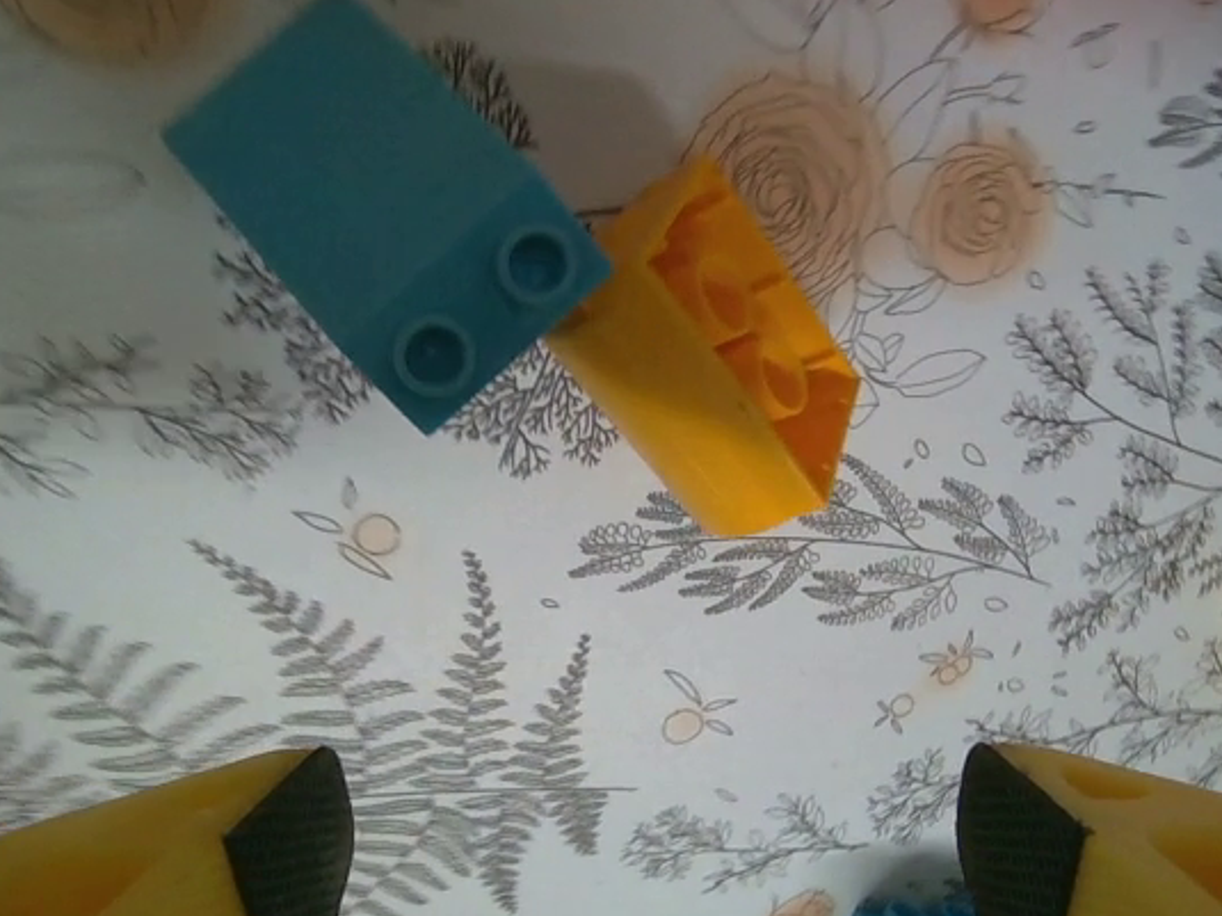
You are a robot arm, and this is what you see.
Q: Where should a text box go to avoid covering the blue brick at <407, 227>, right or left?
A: right
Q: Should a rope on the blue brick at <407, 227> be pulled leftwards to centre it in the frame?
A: no
